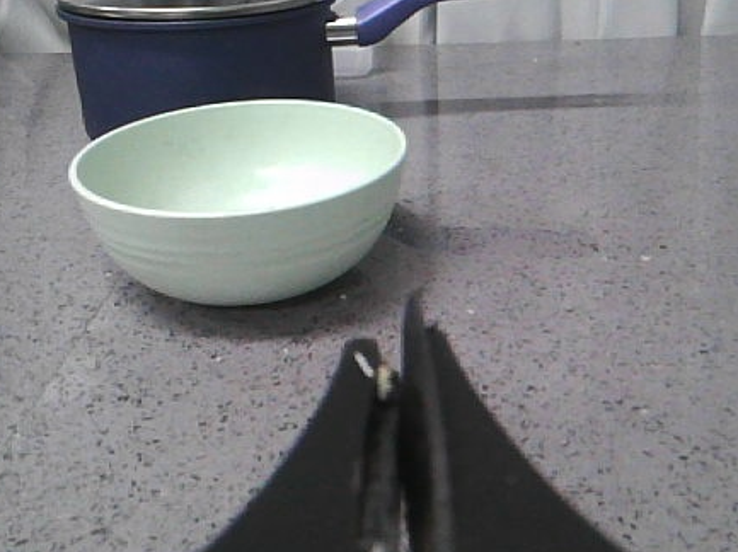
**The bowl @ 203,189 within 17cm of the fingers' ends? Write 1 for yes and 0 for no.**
0

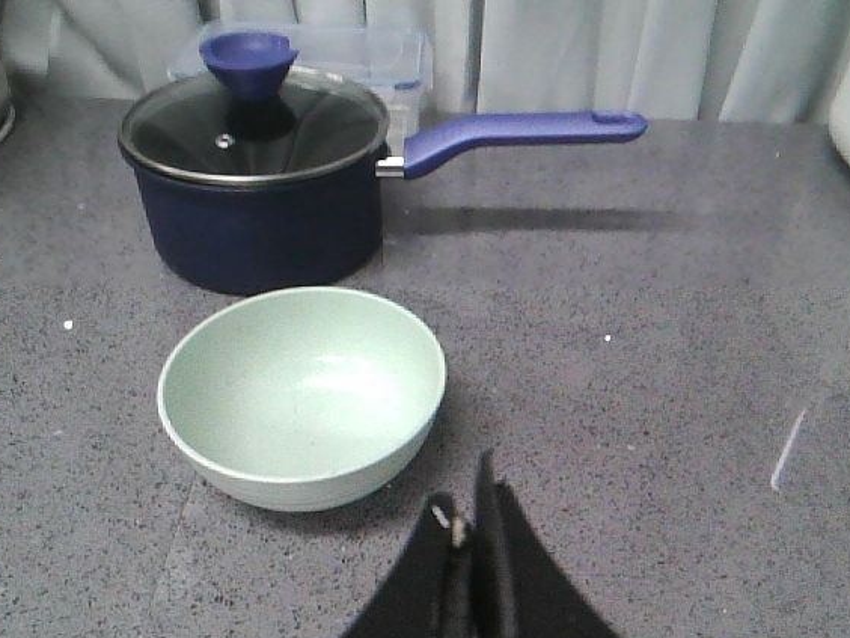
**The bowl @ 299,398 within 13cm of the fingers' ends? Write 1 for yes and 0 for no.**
0

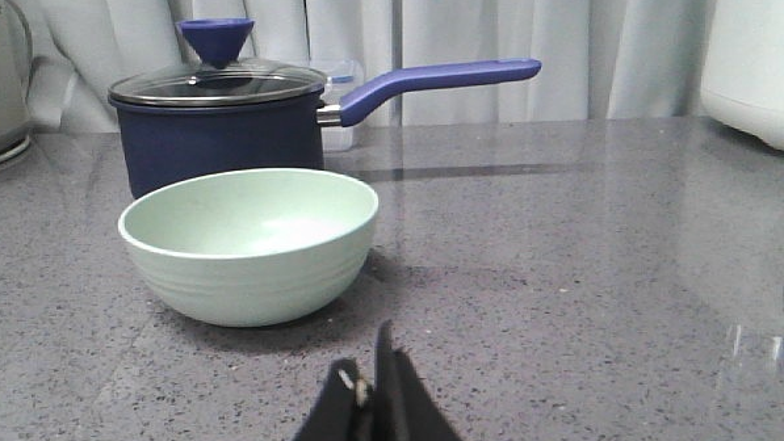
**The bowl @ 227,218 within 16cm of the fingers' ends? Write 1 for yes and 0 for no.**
0

